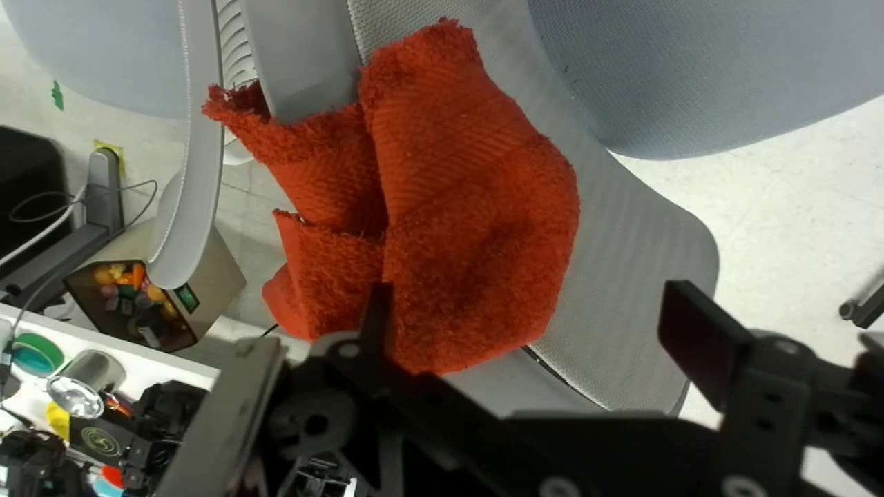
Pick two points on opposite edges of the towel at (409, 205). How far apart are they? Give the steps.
True size ≈ 14.7 cm
Endpoints: (363, 66), (463, 368)
Size in pixels = sqrt((463 - 363)^2 + (368 - 66)^2) = 318 px
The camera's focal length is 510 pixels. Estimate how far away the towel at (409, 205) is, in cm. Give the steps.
Distance from the camera = focal length * true size / size in pixels = 510 * 14.7 / 318 = 23.6 cm
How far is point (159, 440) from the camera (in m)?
0.76
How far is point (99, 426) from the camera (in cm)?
90.0
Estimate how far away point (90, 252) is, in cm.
140.9
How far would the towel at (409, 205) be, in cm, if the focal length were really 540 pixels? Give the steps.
Distance from the camera = focal length * true size / size in pixels = 540 * 14.7 / 318 = 25.0 cm
